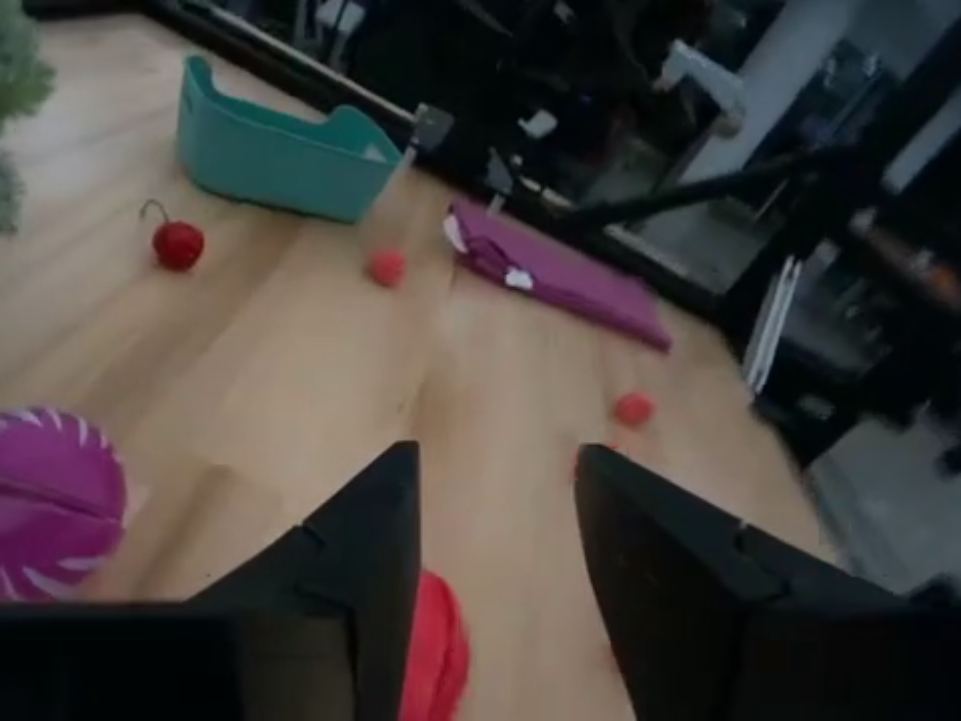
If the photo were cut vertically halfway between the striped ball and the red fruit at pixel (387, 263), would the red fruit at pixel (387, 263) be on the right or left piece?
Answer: right
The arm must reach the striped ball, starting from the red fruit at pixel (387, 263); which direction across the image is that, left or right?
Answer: left
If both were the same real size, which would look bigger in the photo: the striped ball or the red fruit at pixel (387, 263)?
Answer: the striped ball
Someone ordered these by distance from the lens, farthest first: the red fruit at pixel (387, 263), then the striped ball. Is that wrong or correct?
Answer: correct
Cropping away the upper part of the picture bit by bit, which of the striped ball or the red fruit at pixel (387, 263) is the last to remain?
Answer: the striped ball
